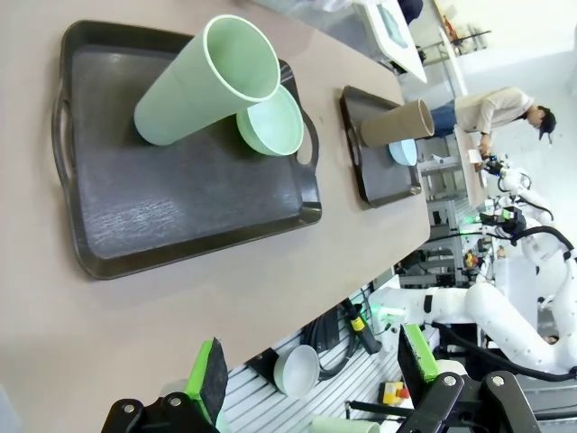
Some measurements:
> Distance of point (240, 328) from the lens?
0.420 metres
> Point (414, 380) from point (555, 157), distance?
5.086 metres
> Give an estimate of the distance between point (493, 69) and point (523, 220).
3.831 metres
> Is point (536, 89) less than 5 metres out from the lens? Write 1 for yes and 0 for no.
1
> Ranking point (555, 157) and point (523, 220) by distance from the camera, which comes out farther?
Point (555, 157)
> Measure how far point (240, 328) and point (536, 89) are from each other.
4.794 metres
